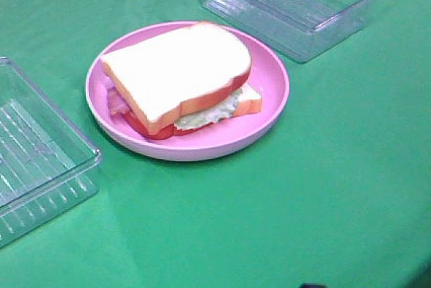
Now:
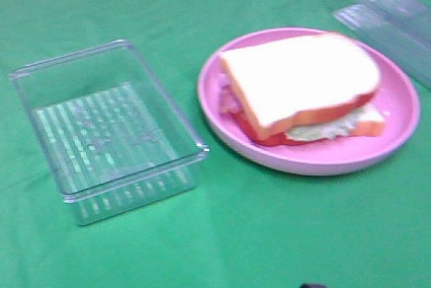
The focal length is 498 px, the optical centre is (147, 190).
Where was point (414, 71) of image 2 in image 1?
[282, 47]
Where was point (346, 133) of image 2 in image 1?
[229, 114]
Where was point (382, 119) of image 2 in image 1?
[259, 96]
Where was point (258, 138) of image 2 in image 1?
[150, 133]
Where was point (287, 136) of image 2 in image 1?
[177, 127]
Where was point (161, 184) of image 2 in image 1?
[62, 195]
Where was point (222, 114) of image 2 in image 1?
[112, 115]
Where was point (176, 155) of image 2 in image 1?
[73, 164]
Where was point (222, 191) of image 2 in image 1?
[124, 191]
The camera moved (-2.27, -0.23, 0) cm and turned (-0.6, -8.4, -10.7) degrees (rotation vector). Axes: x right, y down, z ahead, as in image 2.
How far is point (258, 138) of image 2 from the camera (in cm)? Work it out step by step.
In image 1: (150, 133)
Lens distortion: small
Without the rotation = (150, 133) rotated by (0.6, 8.4, 10.7) degrees = (234, 135)
Parallax in x = 234 - 258 = -24 px
Pixels from centre = 234 - 147 = 87 px
Depth = (focal length * move right - pixels from centre * move ahead) / parallax = (498 * (-2.27) - 87 * 0) / (-24) = (-1130.46 - 0) / (-24) = -1130.46 / (-24) = 47.1 cm
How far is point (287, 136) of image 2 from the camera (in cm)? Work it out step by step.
In image 1: (177, 127)
Lens distortion: small
Without the rotation = (177, 127) rotated by (0.6, 8.4, 10.7) degrees = (263, 134)
Parallax in x = 263 - 287 = -24 px
Pixels from centre = 263 - 147 = 116 px
Depth = (focal length * move right - pixels from centre * move ahead) / parallax = (498 * (-2.27) - 116 * 0) / (-24) = (-1130.46 - 0) / (-24) = -1130.46 / (-24) = 47.1 cm
